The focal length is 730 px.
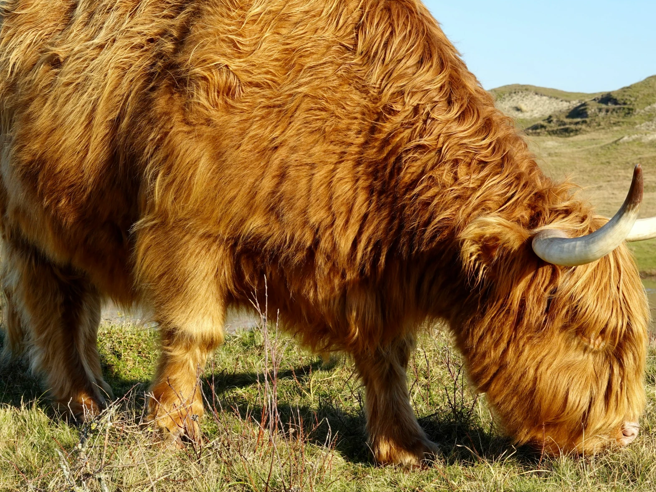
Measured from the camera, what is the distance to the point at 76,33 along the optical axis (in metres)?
4.02

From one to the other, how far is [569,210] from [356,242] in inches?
36.5

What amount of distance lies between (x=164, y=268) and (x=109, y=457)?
88 cm

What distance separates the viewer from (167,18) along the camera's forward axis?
3.77m

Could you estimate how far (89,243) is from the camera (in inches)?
159

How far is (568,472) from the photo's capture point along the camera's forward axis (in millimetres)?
3178

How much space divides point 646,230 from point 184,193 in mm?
1926

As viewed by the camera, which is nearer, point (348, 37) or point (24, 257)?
point (348, 37)

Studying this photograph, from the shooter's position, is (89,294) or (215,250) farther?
(89,294)

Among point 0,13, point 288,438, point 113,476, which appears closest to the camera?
point 113,476

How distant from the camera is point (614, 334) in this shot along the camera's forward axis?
3.13 m

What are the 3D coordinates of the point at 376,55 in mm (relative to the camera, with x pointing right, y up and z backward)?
(221, 873, -3342)

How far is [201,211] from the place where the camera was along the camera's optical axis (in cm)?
332

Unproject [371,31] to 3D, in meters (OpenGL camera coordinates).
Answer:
(0.20, 1.00, -3.39)

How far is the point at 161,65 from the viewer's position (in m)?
3.57

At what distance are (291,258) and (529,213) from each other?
41.7 inches

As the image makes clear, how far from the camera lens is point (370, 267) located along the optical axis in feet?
11.1

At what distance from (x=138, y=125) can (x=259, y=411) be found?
1.89 metres

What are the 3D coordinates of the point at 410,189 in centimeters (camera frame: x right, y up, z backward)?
(36, 24, -320)

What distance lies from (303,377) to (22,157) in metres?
2.34

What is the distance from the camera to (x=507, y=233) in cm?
299

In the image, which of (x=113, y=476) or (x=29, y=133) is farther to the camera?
(x=29, y=133)

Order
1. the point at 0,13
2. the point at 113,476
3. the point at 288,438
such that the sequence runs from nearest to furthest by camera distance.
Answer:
the point at 113,476, the point at 288,438, the point at 0,13
